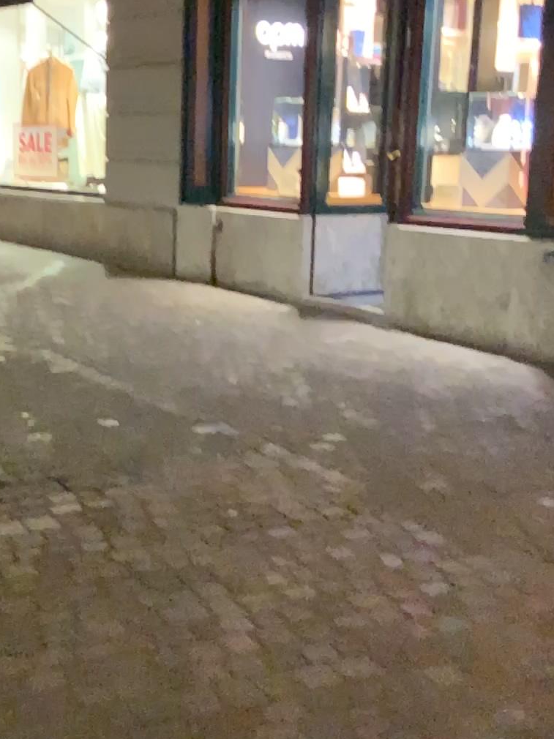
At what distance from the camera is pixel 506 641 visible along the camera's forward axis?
10.2 feet

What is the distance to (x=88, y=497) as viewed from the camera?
3960mm

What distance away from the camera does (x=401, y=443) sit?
4.96 meters

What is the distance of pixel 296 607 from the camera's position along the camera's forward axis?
3.22 meters

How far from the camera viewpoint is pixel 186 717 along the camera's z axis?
2.58 meters

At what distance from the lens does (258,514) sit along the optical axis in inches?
155

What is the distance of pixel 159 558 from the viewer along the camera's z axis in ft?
11.4
